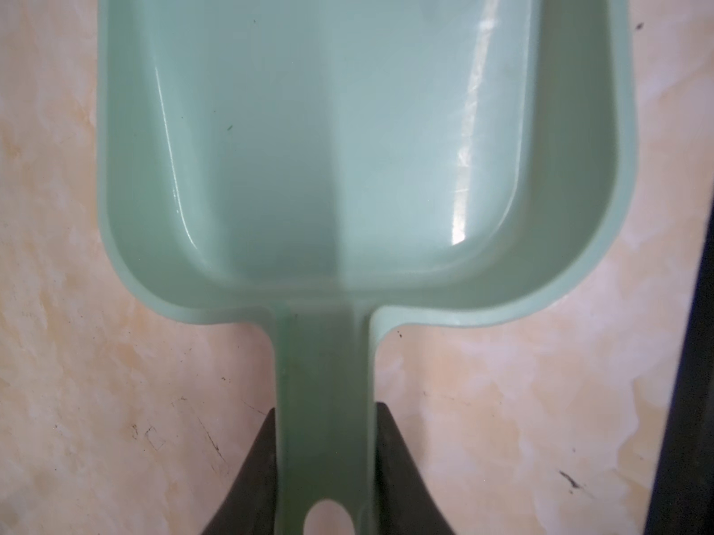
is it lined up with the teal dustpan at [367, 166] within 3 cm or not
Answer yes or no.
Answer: no
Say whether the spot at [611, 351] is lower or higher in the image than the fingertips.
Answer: higher
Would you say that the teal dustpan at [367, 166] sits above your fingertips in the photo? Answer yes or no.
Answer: yes
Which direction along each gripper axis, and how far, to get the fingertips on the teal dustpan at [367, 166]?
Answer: right 1.7 cm, up 6.7 cm and forward 4.4 cm
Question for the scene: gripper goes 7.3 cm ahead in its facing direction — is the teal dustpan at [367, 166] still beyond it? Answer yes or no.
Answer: no
